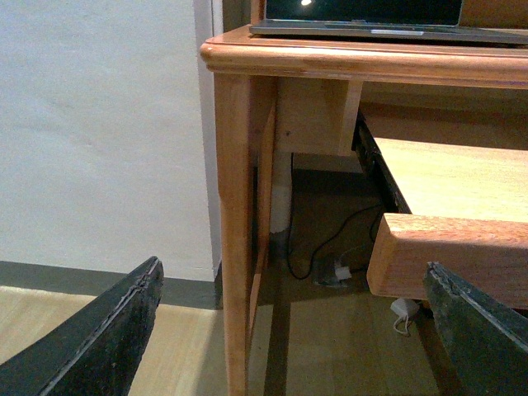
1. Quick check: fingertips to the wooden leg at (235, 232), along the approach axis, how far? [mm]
266mm
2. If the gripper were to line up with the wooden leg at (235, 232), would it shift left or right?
left
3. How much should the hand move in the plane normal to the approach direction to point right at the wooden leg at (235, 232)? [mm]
left 44mm / down 172mm
